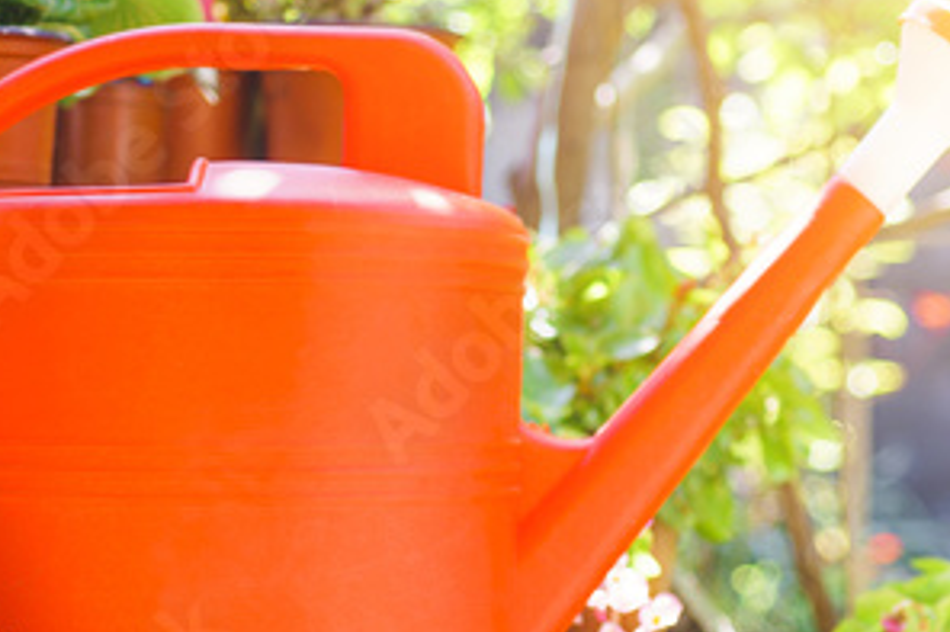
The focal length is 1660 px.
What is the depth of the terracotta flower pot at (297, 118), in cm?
137.4
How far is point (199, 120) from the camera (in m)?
1.357
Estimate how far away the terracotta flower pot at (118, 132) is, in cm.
131.0
